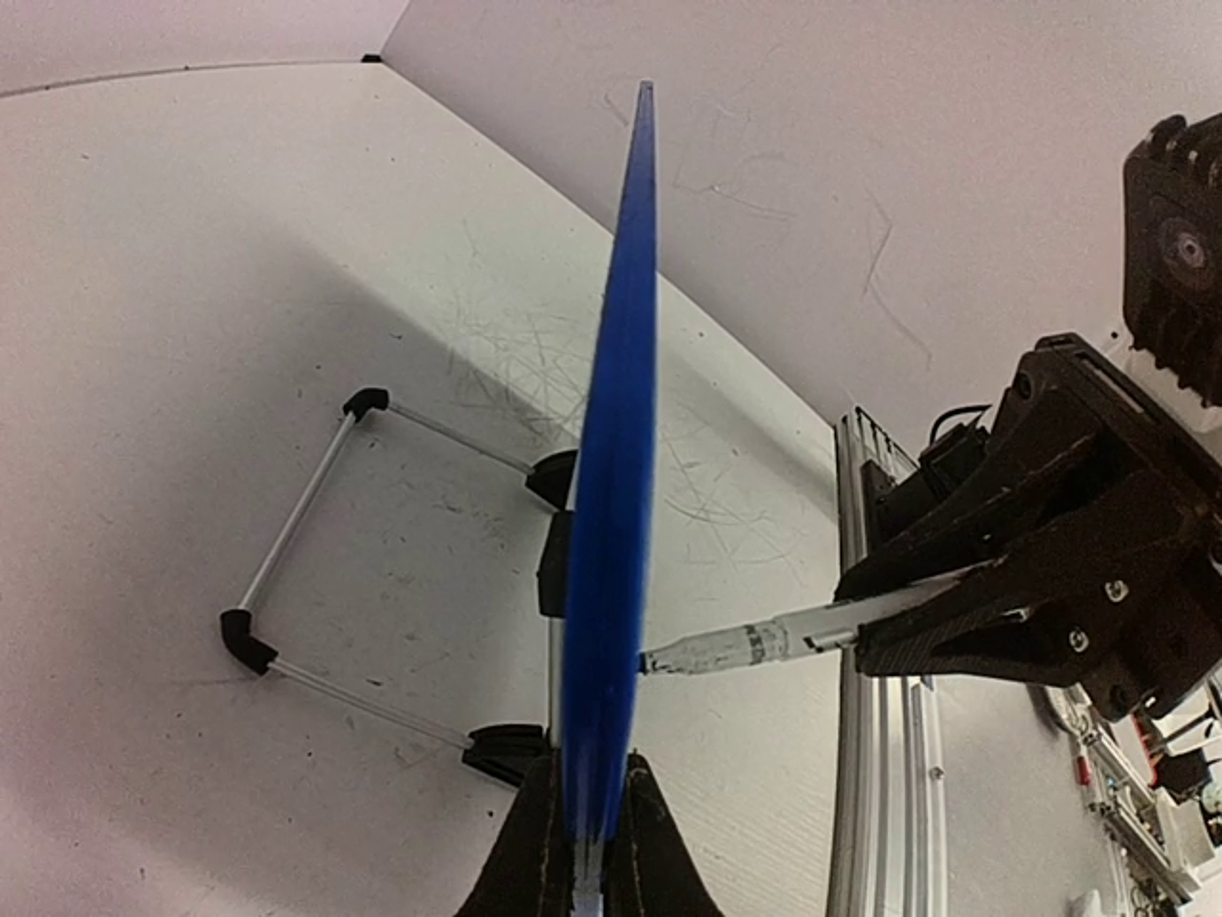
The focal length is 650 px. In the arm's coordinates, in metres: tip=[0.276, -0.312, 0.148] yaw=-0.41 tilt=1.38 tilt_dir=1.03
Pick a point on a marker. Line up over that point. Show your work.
Marker: pixel (808, 631)
Spot straight below the gripper: (351, 892)
Offset right in the picture ≈ 0.042 m
Offset up in the picture ≈ 0.034 m
Picture right, in the arm's axes = (cos(yaw), sin(yaw)) = (cos(-0.41), sin(-0.41)) = (0.917, -0.399)
Picture up, in the arm's axes = (-sin(yaw), cos(yaw)) = (0.399, 0.917)
Move = offset right × picture right + offset up × picture up = 0.042 × (0.917, -0.399) + 0.034 × (0.399, 0.917) = (0.052, 0.014) m
Target = tip + move = (0.276, -0.312) + (0.052, 0.014) = (0.328, -0.298) m
Distance to move = √(0.052² + 0.014²) = 0.054 m
Already lined up (within 0.02 m)? 0.054 ≥ 0.02, so no
